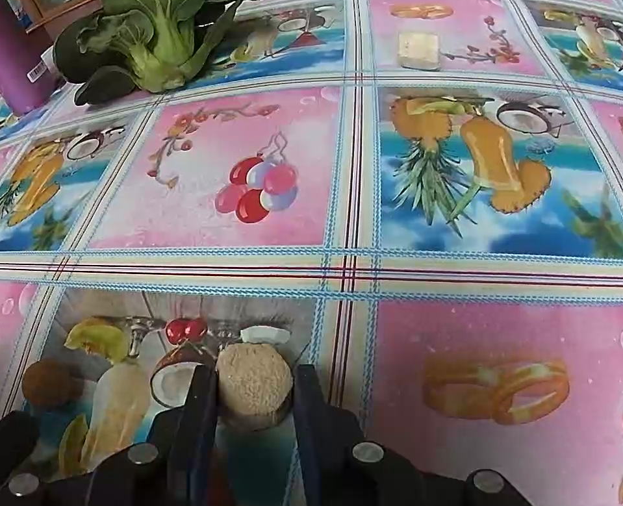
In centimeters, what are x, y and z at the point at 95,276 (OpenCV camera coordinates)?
(-10.2, 1.1, 17.1)

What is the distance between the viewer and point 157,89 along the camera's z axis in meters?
0.265

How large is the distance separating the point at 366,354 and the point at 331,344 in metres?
0.013

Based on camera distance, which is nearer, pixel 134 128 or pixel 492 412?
pixel 492 412

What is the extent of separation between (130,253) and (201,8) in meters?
0.201

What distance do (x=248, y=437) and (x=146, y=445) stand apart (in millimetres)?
51

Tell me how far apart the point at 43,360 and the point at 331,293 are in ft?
0.430

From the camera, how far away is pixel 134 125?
25.0 centimetres

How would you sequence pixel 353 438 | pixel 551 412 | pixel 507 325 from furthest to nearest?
pixel 507 325, pixel 551 412, pixel 353 438

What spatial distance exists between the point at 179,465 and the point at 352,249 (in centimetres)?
10.7

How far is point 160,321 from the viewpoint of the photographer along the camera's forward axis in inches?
5.93

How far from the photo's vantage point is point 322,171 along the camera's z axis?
0.615 ft

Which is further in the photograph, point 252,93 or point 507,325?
point 252,93

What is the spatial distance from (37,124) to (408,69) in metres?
0.328

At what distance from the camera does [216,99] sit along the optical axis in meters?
0.248

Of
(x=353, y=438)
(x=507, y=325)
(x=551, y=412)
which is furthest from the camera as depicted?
(x=507, y=325)

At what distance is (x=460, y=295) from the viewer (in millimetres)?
139

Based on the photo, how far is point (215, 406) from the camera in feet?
0.331

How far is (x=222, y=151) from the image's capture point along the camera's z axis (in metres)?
0.210

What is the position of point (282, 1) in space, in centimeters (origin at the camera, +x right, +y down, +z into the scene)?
(-2.0, -24.0, 32.8)

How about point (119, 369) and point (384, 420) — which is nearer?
point (384, 420)

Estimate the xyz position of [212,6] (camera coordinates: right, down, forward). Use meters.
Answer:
(-0.068, -0.189, 0.256)

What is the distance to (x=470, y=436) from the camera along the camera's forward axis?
4.31 inches
